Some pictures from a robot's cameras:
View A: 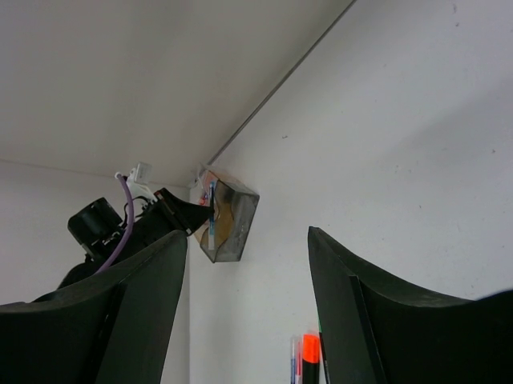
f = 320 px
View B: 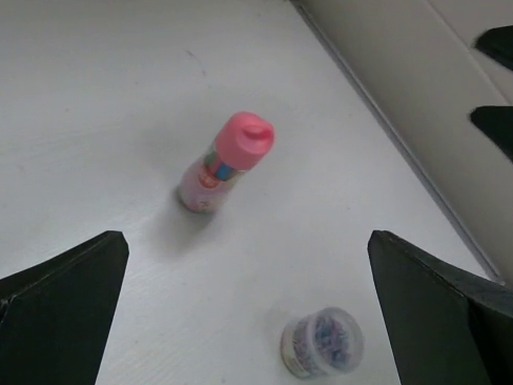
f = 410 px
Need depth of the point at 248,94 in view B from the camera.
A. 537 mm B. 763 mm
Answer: A
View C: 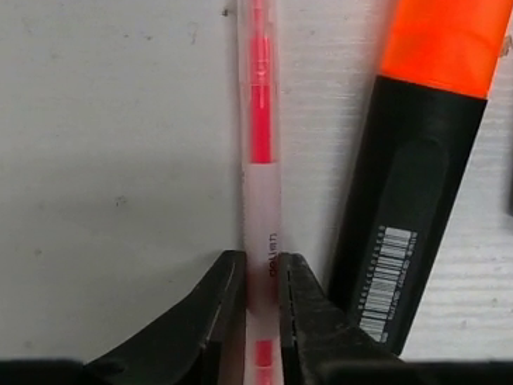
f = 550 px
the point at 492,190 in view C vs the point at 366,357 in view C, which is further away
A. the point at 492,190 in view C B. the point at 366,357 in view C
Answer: A
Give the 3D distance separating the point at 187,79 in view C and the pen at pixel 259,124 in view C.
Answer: 21 mm
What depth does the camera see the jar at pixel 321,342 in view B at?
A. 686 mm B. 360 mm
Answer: B
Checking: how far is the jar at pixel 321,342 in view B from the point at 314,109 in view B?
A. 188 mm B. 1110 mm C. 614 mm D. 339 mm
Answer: D
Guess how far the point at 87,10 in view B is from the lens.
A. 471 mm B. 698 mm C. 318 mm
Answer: A
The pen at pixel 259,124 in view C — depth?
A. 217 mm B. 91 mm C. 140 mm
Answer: C
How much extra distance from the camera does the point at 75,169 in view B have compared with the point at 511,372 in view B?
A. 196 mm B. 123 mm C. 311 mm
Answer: C
